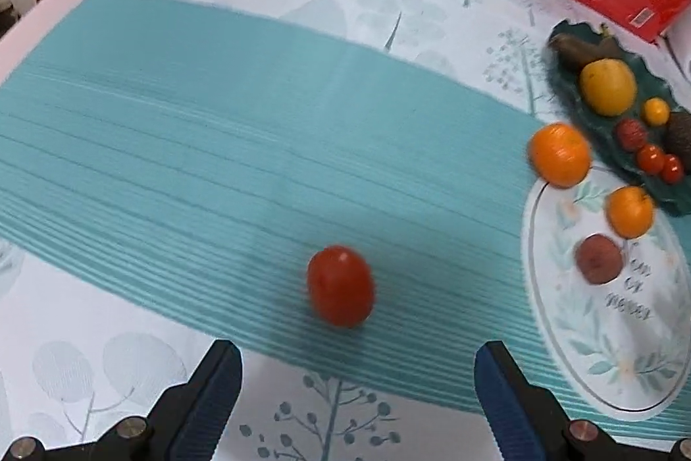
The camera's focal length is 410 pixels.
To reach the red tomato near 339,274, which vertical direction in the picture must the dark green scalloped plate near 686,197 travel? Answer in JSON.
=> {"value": "down"}
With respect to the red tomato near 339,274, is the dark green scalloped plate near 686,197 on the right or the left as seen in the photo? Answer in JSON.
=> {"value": "right"}
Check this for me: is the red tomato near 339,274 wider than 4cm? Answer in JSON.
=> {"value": false}
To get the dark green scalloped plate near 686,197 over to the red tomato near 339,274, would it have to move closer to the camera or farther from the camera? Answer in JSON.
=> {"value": "closer"}
